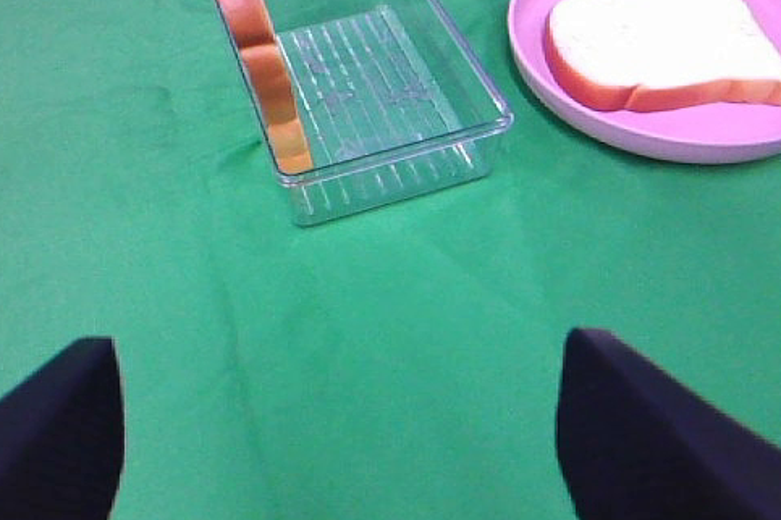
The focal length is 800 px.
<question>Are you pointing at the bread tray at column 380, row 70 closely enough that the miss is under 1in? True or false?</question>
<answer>false</answer>
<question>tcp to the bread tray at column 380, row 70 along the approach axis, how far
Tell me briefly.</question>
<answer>Approx. 16.4in.</answer>
